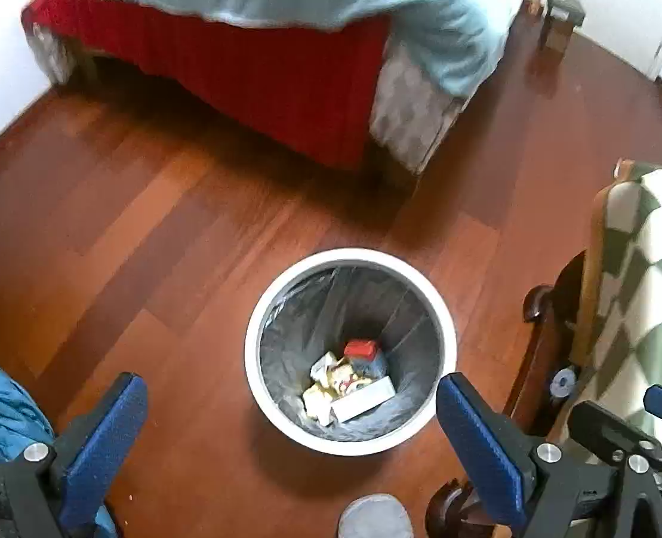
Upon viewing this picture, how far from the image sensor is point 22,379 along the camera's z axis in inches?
23.03

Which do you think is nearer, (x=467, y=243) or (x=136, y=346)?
(x=136, y=346)

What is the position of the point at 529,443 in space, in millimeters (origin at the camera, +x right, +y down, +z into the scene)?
(51, 43, 75)

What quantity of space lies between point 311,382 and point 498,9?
68.2 cm

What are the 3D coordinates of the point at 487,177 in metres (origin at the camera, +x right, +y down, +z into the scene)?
(0.416, -0.237, 0.888)

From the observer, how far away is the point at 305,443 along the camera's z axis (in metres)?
0.35

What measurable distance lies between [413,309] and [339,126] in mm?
393

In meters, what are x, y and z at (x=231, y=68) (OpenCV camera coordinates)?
(-0.202, -0.431, 0.685)

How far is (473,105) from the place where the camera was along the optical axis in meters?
1.04

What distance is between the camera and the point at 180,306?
2.287 ft

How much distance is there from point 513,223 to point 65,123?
1450mm

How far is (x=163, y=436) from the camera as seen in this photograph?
572mm

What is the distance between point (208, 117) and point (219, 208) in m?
0.35

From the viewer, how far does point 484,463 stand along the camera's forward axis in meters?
0.08

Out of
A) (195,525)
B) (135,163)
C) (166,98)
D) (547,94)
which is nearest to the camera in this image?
(195,525)

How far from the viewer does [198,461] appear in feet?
1.82

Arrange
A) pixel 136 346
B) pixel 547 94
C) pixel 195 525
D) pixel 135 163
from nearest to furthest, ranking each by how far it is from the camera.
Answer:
pixel 195 525, pixel 136 346, pixel 135 163, pixel 547 94

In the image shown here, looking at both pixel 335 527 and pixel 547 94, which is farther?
pixel 547 94

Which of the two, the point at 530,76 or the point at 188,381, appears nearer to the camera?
the point at 188,381

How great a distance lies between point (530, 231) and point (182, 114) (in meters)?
1.02

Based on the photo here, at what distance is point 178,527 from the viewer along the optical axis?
0.49 m

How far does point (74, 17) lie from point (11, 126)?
21.72 inches

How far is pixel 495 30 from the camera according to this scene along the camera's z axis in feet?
1.33
